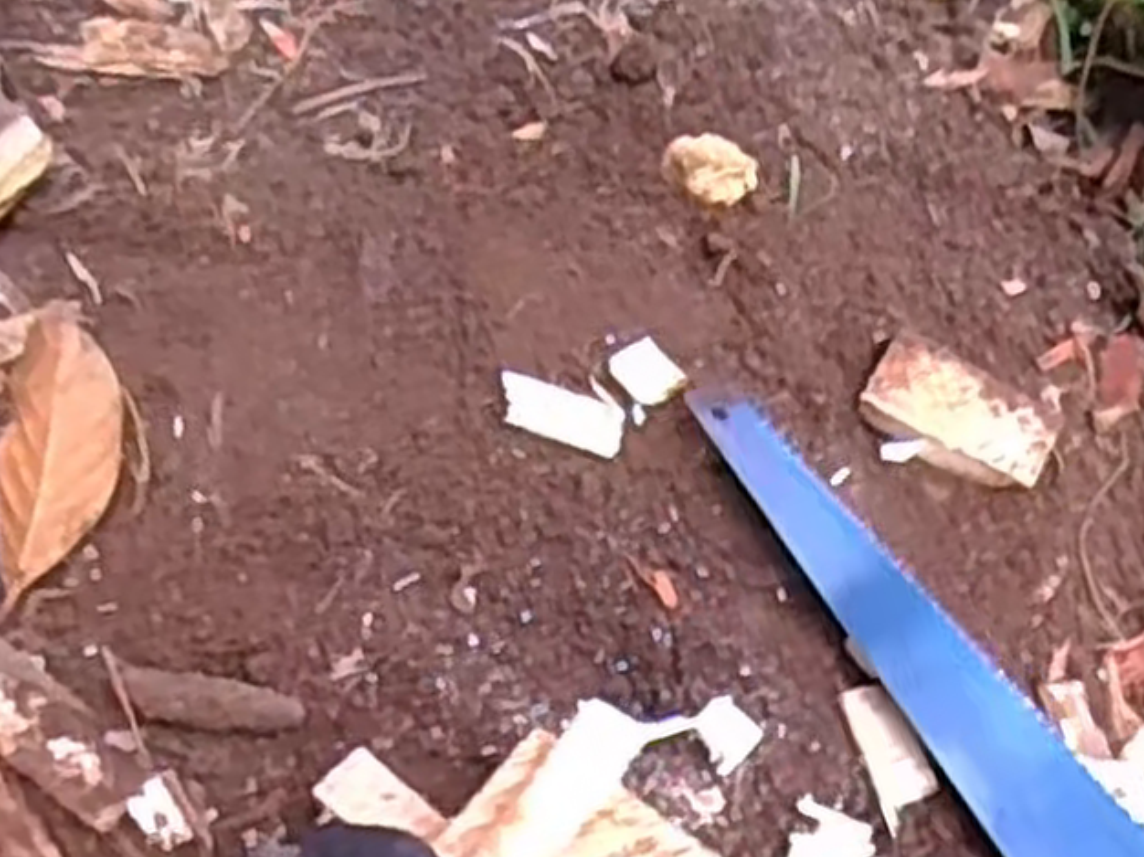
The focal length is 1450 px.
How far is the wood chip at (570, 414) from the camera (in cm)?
66.3
